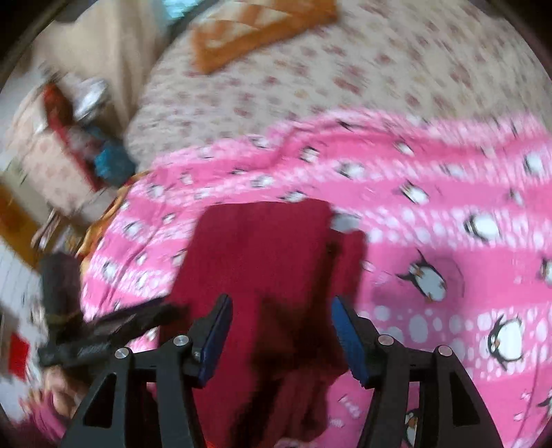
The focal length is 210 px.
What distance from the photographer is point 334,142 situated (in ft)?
1.19

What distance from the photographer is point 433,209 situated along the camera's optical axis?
0.21 meters

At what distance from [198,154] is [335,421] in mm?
617

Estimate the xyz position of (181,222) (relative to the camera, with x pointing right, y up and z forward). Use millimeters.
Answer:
(-224, 52, 458)

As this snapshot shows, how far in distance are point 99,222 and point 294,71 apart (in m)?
0.75

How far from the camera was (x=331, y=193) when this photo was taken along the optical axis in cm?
31.9

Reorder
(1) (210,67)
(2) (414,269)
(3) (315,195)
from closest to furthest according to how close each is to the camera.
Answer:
(2) (414,269), (3) (315,195), (1) (210,67)

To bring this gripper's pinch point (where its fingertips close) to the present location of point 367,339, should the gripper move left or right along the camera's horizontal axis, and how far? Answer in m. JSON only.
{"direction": "right", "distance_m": 0.035}

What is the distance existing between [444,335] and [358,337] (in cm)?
12.8

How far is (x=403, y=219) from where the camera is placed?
0.736 ft

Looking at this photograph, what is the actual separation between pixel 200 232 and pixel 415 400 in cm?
29.3

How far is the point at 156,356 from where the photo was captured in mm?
64

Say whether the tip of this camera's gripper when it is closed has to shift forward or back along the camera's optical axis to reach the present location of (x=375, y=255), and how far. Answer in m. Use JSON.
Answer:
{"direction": "forward", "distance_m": 0.079}

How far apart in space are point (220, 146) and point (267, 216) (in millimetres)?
357

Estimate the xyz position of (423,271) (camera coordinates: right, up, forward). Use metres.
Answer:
(0.142, -0.027, 0.172)

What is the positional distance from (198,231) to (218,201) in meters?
0.22

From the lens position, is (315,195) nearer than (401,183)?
No

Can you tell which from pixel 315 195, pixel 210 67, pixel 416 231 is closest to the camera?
pixel 416 231

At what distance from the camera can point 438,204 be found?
0.21 meters

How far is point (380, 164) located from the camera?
31.5 cm

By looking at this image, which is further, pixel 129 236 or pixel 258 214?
pixel 129 236

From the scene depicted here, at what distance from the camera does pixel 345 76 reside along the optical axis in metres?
0.31

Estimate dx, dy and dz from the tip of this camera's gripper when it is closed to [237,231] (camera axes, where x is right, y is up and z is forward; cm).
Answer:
(-4.5, 5.1, 10.0)

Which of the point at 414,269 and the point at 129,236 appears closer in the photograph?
the point at 414,269

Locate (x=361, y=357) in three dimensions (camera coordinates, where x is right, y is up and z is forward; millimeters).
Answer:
(32, -44, 70)

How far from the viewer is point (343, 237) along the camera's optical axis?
0.21 meters

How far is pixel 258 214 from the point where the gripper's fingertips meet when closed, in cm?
12.7
